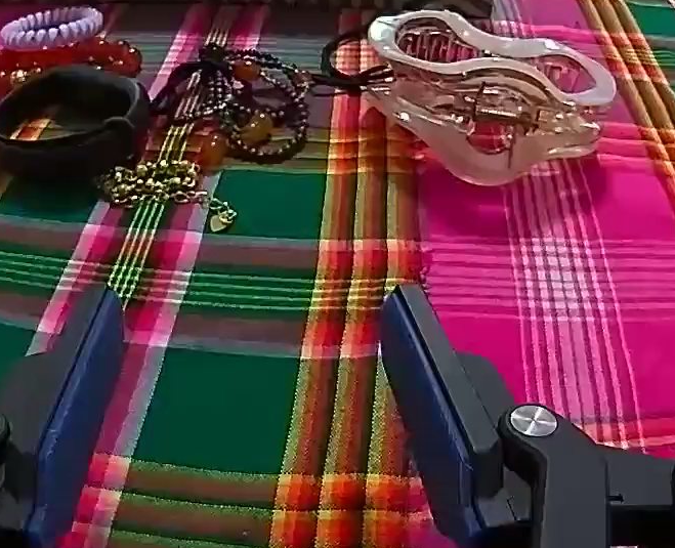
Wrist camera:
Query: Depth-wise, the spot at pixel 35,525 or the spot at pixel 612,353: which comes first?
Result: The spot at pixel 35,525
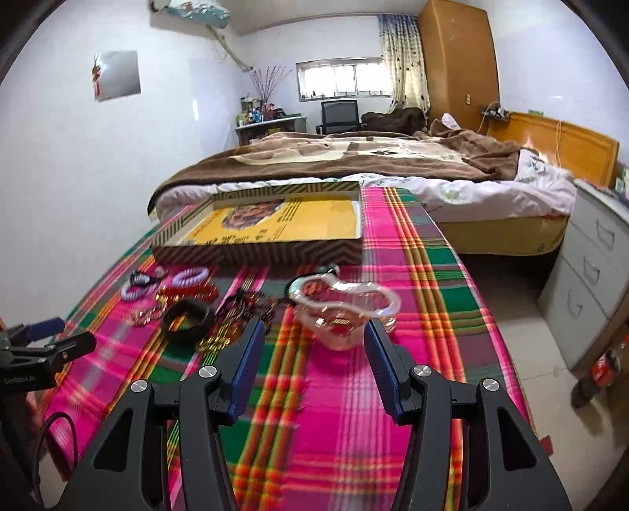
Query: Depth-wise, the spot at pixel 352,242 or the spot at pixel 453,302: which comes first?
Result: The spot at pixel 453,302
